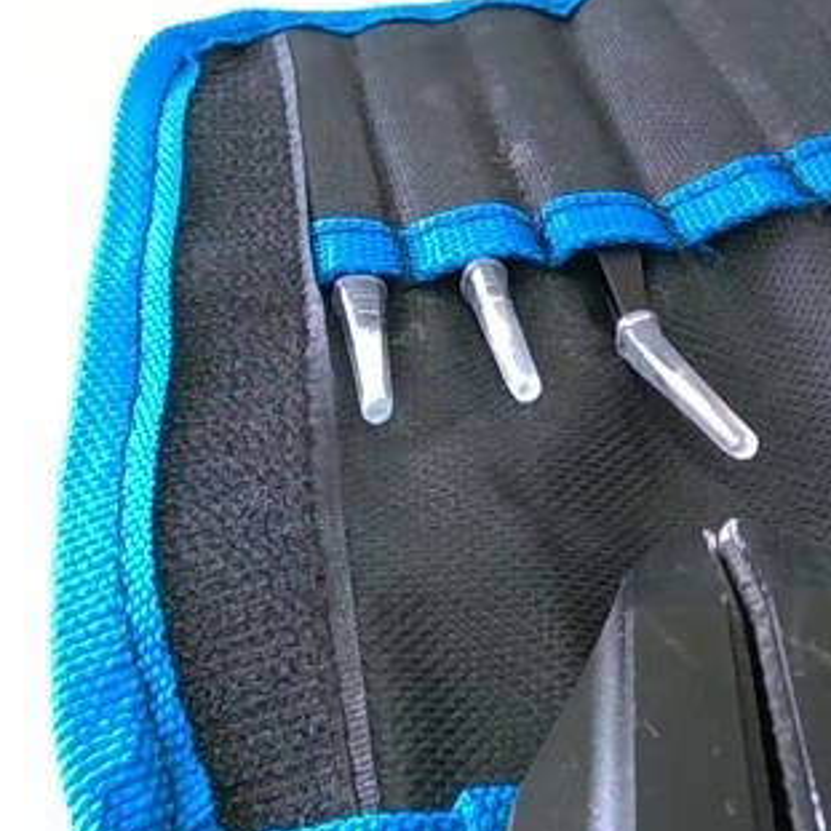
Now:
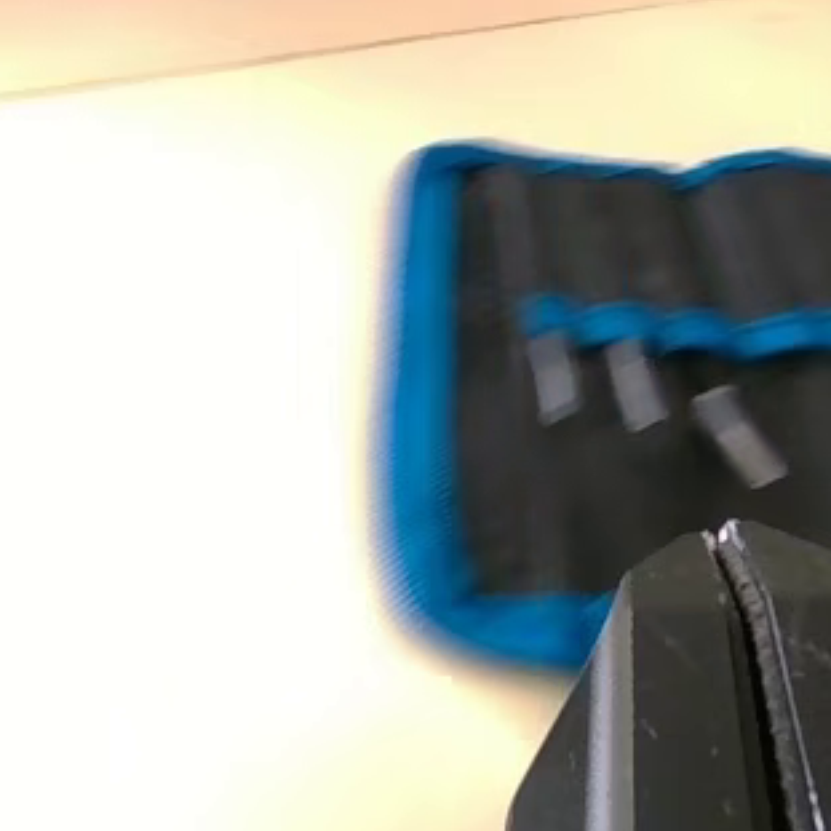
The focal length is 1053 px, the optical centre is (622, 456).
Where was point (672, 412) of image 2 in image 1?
[575, 362]
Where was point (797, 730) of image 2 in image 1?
on the gripper
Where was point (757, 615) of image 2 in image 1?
on the gripper
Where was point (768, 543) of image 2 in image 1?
on the gripper
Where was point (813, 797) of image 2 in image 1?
on the gripper
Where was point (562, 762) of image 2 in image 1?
on the gripper
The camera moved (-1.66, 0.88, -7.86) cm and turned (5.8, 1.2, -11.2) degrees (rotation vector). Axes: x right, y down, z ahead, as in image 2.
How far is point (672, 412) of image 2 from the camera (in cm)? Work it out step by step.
Same point in image 1: (575, 362)
Lens distortion: small
Corrected for the turn = (575, 362) rotated by (-5.8, -1.2, 11.2) degrees = (562, 459)
Parallax in x = 562 − 672 = -110 px
Pixels from centre = 562 − 622 = -60 px
Depth = (focal length × move right − pixels from centre × move ahead) ÷ parallax = (1053 × (-1.66) − (-60) × (-7.86)) ÷ (-110) = (-1747.98 − 471.6) ÷ (-110) = -2219.58 ÷ (-110) = 20.2 cm
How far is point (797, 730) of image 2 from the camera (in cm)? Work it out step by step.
Same point in image 1: it moves with the camera, so can't triangulate
Estimated depth ≈ 6.4 cm
